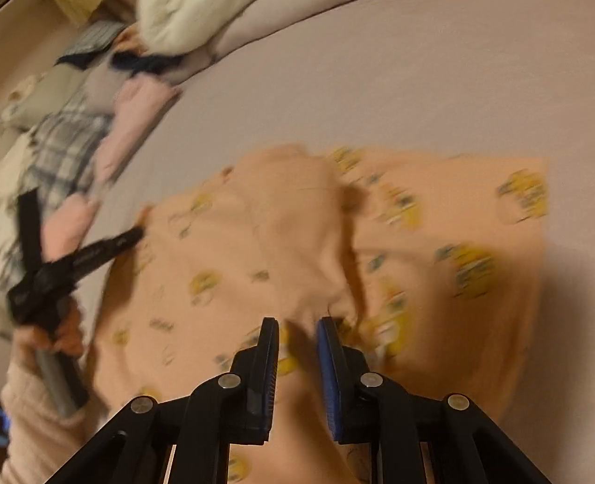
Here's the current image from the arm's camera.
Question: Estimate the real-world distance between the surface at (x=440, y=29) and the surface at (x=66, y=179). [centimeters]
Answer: Around 86.0 cm.

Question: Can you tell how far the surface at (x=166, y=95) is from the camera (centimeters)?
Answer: Around 46.4 cm.

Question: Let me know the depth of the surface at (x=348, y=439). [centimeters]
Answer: Around 6.2 cm.

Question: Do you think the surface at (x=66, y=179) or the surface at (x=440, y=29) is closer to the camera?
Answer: The surface at (x=440, y=29).

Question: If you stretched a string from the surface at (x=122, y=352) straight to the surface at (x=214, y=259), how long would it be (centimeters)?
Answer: Around 13.0 cm.

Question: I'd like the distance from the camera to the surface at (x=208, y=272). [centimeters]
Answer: Around 18.5 cm.

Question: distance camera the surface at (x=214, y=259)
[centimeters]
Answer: Around 18.8 cm.

